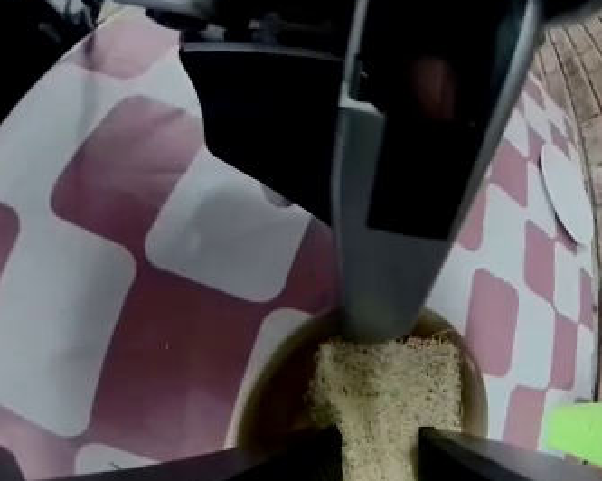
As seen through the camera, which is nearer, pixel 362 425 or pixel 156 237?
pixel 362 425

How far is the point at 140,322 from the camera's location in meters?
0.131

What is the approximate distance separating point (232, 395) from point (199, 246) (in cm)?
7.9

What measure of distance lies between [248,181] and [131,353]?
0.111 metres

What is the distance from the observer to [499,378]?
6.52 inches

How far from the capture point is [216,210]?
6.25 inches

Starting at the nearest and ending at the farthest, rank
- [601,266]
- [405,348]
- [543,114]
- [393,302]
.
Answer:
[393,302]
[405,348]
[601,266]
[543,114]

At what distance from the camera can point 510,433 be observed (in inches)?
5.92

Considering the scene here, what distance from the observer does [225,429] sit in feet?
0.399

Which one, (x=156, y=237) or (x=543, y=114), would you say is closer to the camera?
(x=156, y=237)

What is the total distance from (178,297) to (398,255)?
116 mm

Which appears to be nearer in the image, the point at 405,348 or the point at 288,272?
the point at 405,348

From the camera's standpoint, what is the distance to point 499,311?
0.612 feet

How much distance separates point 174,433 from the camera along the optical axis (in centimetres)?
11.6

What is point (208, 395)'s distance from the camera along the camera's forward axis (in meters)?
0.126

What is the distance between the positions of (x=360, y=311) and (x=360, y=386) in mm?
40

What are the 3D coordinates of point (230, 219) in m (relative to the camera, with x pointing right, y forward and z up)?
(-0.039, 0.159, 0.012)

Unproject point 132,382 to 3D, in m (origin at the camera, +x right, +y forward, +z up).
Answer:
(-0.087, 0.121, -0.064)

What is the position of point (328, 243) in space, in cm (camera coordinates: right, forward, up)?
(1.6, 16.9, -0.1)

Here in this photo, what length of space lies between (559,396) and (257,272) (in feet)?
1.070

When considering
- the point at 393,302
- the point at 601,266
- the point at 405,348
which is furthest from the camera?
the point at 601,266

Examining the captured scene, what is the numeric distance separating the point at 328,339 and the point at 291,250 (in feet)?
0.208

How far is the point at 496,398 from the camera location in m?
0.159
